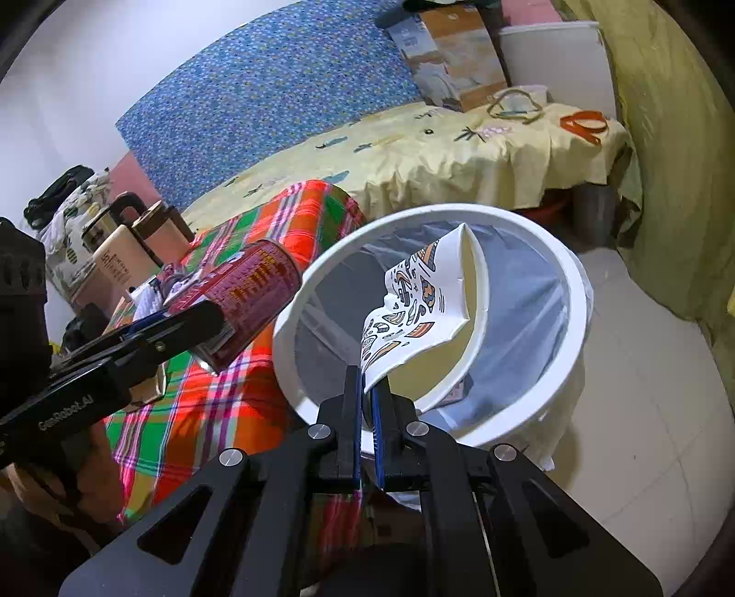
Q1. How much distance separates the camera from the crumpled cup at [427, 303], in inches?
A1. Around 5.0 in

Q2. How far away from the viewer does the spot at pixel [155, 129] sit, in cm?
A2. Around 106.4 cm

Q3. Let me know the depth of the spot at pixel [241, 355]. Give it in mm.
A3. Around 227 mm

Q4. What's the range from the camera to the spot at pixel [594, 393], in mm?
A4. Around 479 mm

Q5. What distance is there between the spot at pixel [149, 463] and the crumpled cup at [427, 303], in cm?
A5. Around 26.5 cm

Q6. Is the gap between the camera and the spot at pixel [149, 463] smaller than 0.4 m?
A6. Yes

